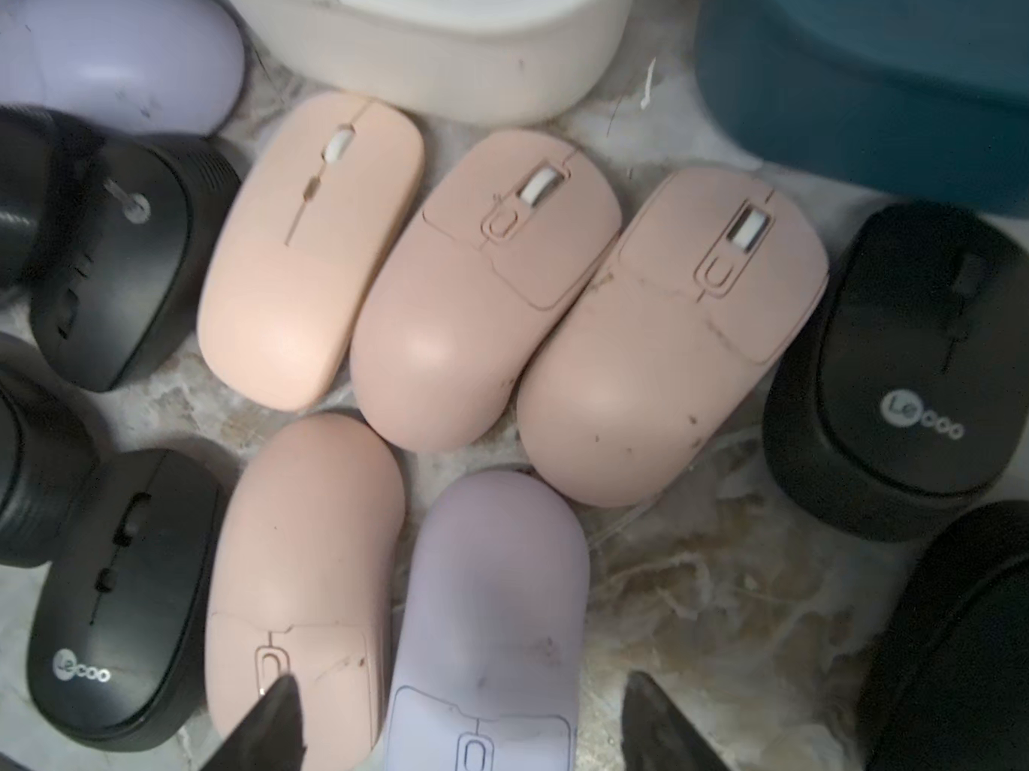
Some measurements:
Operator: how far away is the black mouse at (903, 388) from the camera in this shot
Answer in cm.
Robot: 13.8 cm
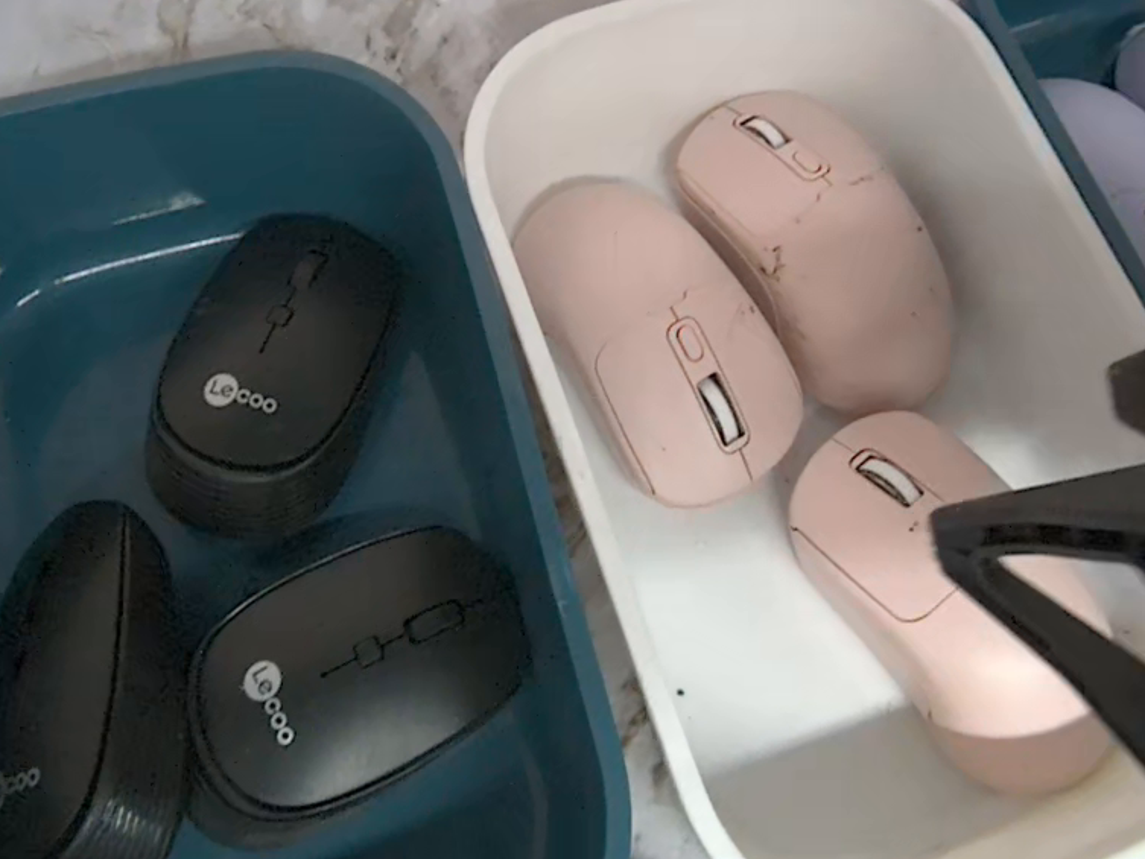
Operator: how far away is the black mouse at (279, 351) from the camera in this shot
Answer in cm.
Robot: 28.8 cm
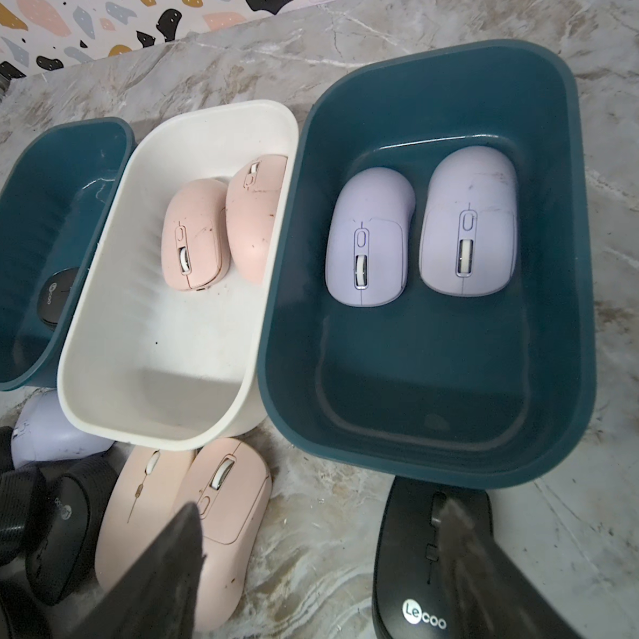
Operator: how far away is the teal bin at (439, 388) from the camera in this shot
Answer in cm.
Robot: 22.9 cm
